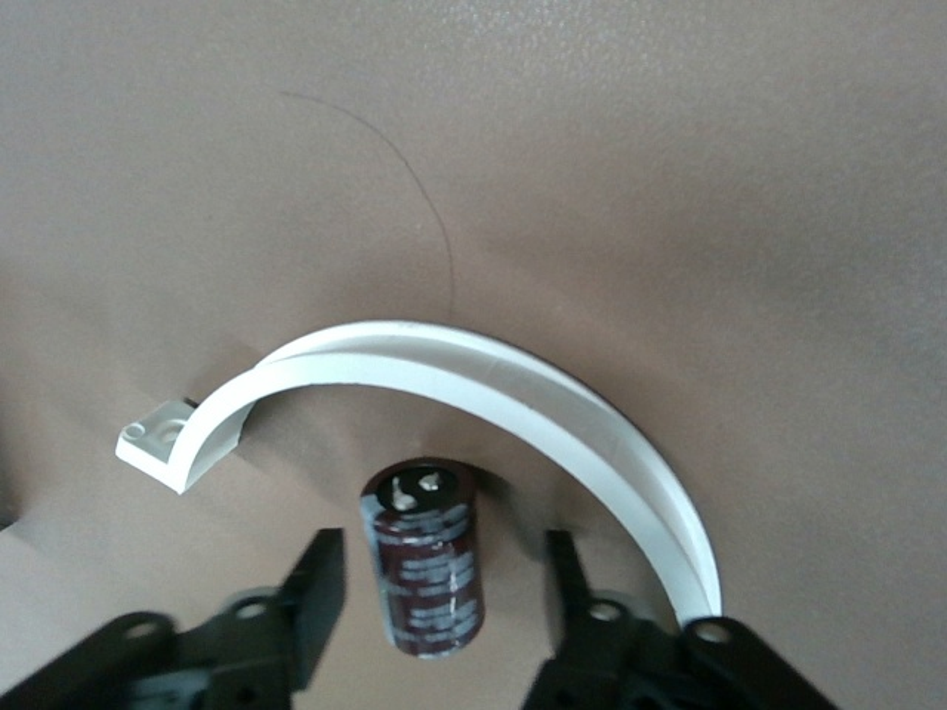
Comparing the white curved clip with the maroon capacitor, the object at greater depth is the maroon capacitor.
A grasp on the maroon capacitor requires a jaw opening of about 0.027 metres.
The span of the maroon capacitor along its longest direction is 0.052 metres.
